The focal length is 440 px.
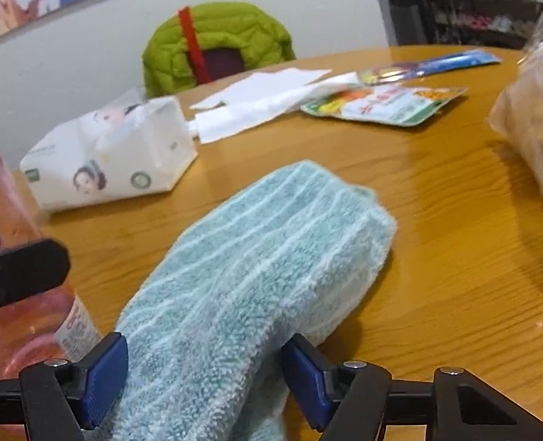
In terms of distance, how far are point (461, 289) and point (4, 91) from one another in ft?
5.67

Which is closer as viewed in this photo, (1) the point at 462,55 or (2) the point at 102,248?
(2) the point at 102,248

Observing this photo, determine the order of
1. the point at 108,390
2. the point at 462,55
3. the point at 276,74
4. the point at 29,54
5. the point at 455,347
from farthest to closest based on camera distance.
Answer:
the point at 29,54, the point at 276,74, the point at 462,55, the point at 455,347, the point at 108,390

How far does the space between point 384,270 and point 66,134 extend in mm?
329

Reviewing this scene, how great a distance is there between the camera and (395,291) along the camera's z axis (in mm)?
211

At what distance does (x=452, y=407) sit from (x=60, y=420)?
0.241 ft

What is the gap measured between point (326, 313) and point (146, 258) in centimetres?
18.9

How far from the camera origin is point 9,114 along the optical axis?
1.46m

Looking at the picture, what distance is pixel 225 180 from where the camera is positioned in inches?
14.99

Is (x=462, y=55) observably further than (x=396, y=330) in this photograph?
Yes

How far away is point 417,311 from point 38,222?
1.280 ft

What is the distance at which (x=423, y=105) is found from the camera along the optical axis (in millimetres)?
400

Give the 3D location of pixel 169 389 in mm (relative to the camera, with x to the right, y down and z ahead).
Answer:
(-28, 47, 116)

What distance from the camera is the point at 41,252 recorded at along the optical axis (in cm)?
14.3

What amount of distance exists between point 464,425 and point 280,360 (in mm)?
67

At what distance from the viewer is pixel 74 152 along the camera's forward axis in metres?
0.39

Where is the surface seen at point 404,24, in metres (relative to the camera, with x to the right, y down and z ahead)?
(1.171, -1.659, 3.396)

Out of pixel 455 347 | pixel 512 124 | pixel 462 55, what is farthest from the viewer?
pixel 462 55

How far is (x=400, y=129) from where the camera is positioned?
38.0 cm

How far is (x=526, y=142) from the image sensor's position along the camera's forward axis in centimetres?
24.0

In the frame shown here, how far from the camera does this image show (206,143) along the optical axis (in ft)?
1.58

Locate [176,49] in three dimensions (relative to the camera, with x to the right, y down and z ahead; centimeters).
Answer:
(-30.4, -57.9, 139.0)

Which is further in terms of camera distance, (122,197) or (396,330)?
(122,197)
